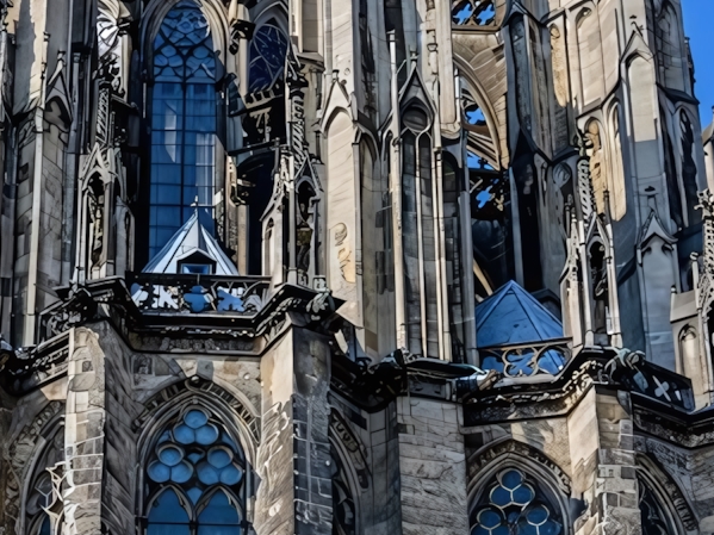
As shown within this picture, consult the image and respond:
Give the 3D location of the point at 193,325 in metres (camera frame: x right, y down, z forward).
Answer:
(-2.89, 1.04, 36.69)

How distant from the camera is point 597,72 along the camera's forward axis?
1895 inches

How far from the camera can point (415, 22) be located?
141 feet

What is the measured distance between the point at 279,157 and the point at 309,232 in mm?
2453

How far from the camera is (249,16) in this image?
49.3 meters

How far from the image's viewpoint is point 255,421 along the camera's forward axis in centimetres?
3635

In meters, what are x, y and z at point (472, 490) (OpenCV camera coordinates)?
(2.09, 4.05, 38.33)

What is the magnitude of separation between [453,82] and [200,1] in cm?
940

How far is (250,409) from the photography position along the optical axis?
119ft

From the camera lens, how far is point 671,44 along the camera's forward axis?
48.5 meters

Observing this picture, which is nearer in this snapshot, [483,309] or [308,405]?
[308,405]

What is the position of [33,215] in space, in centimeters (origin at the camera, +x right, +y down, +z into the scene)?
(-610, -98, 3890)

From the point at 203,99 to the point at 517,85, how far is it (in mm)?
7311

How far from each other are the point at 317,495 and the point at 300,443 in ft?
2.92

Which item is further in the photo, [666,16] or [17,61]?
[666,16]

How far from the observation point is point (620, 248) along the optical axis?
45014 mm

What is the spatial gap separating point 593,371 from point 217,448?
6.97 metres

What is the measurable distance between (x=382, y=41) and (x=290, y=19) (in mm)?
3266

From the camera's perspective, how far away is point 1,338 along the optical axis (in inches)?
1464

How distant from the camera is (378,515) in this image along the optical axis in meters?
37.3
